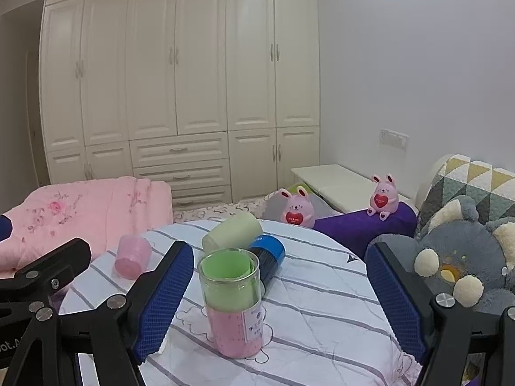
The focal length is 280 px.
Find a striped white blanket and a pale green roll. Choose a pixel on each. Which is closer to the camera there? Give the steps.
Striped white blanket: at (324, 377), depth ≈ 25.4 cm
Pale green roll: at (235, 232), depth ≈ 50.3 cm
Depths: 25.4 < 50.3
Closer to the camera: striped white blanket
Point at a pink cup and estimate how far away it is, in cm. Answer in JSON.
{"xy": [133, 250], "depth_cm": 43.8}
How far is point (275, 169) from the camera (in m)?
2.341
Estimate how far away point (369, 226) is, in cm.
93.6
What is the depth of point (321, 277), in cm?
45.2
